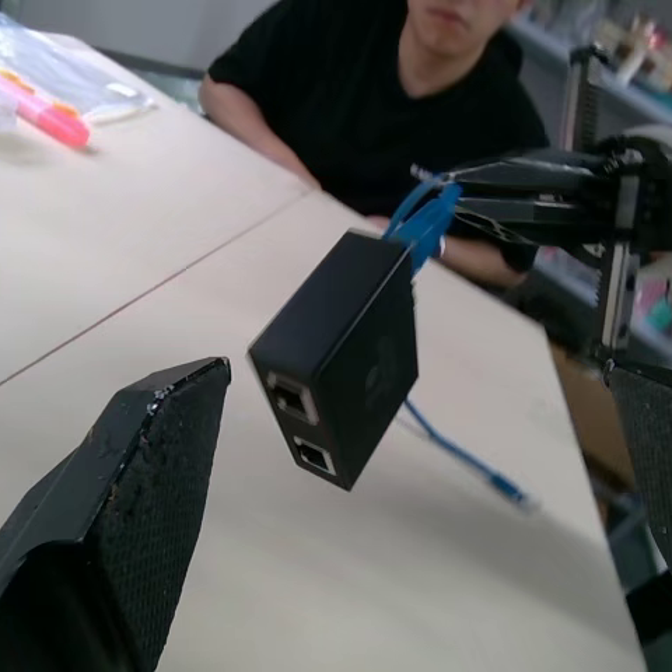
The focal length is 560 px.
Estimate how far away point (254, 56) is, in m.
0.831
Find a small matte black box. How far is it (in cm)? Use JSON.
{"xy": [335, 357], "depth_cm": 11.5}
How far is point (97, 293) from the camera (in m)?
0.305
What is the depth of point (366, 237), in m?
0.138
